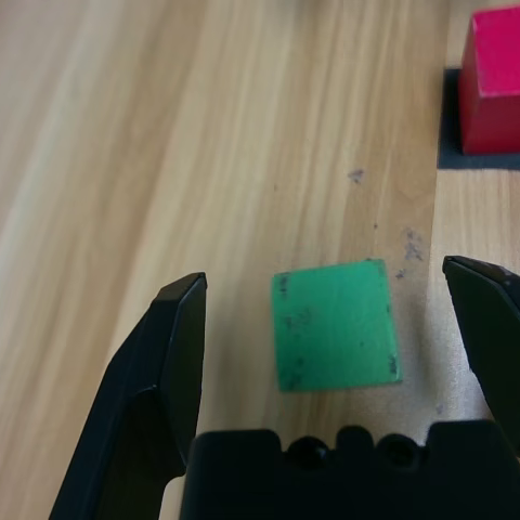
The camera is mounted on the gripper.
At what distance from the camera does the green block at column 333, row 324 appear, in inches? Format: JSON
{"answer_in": 5.4}
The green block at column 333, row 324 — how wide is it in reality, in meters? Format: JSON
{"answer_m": 0.039}
